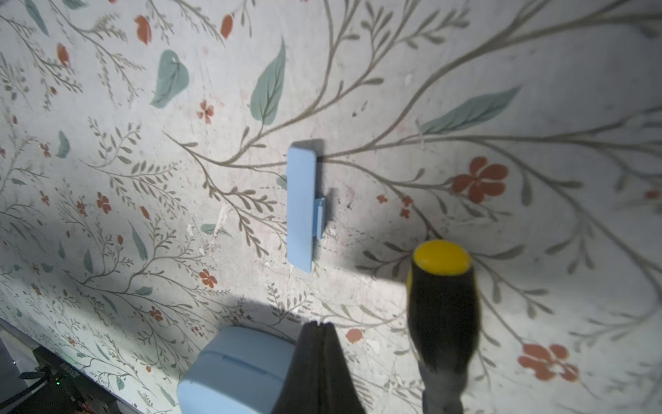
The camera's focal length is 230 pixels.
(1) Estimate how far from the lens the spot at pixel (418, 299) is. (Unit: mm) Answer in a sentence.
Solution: The spot at pixel (418, 299) has a depth from the camera of 84 millimetres.
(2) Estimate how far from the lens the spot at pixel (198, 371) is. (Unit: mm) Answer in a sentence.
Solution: The spot at pixel (198, 371) has a depth from the camera of 140 millimetres.
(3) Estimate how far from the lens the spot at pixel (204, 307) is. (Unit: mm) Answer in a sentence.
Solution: The spot at pixel (204, 307) has a depth from the camera of 176 millimetres.
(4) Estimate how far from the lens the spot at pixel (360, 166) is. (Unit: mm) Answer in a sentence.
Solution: The spot at pixel (360, 166) has a depth from the camera of 100 millimetres.
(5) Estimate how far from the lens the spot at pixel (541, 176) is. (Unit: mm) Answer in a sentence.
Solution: The spot at pixel (541, 176) has a depth from the camera of 79 millimetres.
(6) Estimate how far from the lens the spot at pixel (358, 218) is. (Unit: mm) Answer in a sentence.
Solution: The spot at pixel (358, 218) has a depth from the camera of 108 millimetres.
